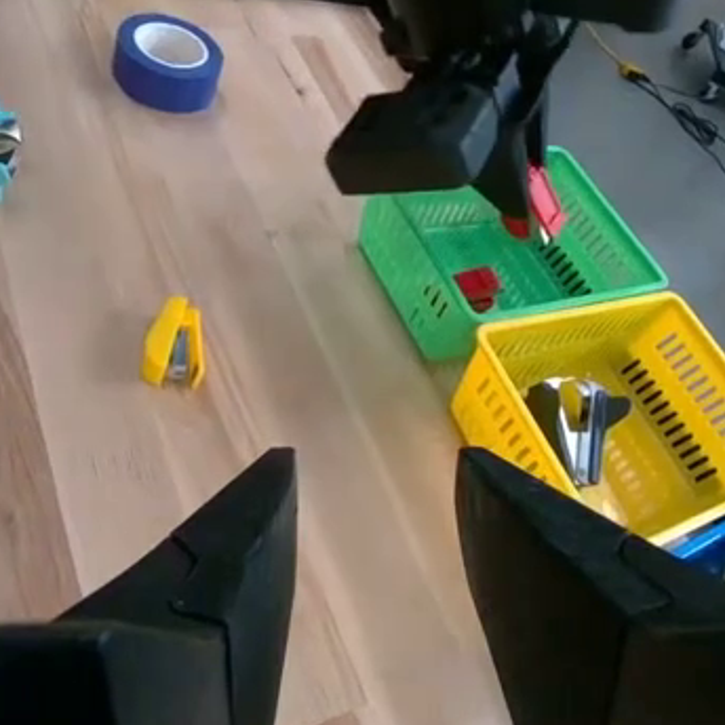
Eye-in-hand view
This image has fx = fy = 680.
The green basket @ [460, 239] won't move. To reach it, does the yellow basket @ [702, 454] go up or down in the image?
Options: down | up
up
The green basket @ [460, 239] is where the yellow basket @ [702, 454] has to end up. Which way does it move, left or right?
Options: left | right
left
